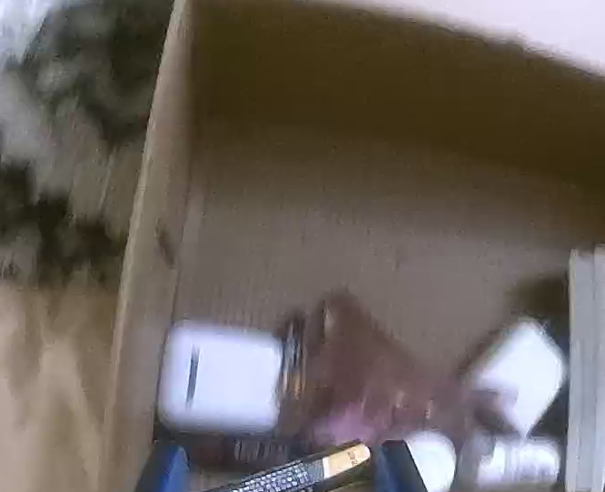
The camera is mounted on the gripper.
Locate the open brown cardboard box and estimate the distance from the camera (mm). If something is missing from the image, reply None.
(467, 72), 222 mm
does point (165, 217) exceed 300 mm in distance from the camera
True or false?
False.
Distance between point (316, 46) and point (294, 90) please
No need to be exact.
38 mm.
